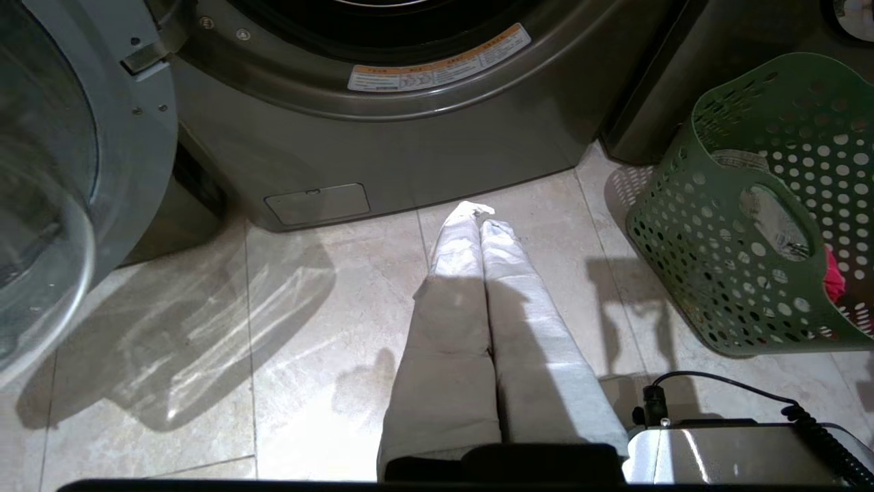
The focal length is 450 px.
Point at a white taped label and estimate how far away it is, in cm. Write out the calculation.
Position in the image: (371, 79)
Edges: (348, 88), (531, 40)
Size in the image = √((531 − 348)² + (88 − 40)²) = 189 px
Actual size ≈ 24.0 cm
Depth = focal length × actual size ÷ size in the image = 450 × 24.0 ÷ 189 = 57.1 cm
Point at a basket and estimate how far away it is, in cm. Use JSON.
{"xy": [729, 190], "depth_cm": 54.4}
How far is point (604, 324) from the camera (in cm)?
77.8
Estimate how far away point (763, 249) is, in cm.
53.9
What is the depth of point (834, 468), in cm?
47.2
